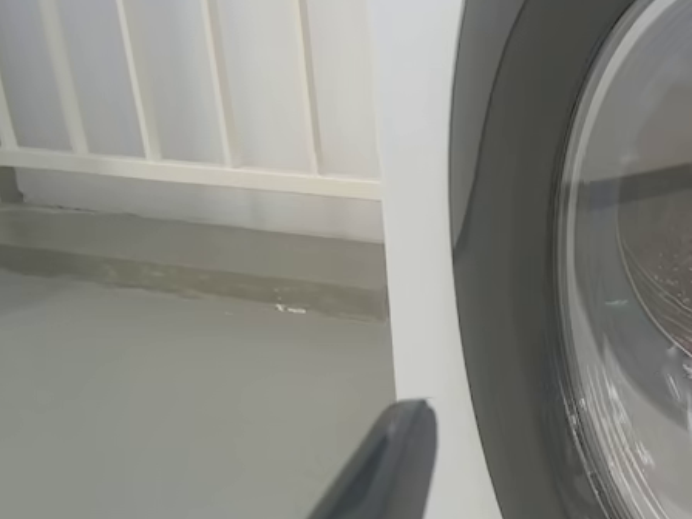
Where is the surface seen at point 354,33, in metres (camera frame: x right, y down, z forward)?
(0.025, -0.439, 1.586)

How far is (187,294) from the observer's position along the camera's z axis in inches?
72.73

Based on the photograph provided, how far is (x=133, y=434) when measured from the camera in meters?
1.259

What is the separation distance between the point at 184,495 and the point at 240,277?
0.733 m

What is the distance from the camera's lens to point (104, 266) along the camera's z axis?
6.359ft

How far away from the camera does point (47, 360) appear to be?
157.5 centimetres

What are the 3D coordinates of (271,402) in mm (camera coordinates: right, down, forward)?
(-118, 237, 1304)

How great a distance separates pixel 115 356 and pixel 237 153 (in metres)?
0.526

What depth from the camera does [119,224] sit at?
213.0 cm

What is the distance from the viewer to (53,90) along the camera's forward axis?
2.007 m

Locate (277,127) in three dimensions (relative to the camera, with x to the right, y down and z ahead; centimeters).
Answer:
(-13.2, -27.5, 175.2)

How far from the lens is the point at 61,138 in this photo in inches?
80.91

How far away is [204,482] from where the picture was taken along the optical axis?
3.619ft

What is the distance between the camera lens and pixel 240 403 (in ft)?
4.320
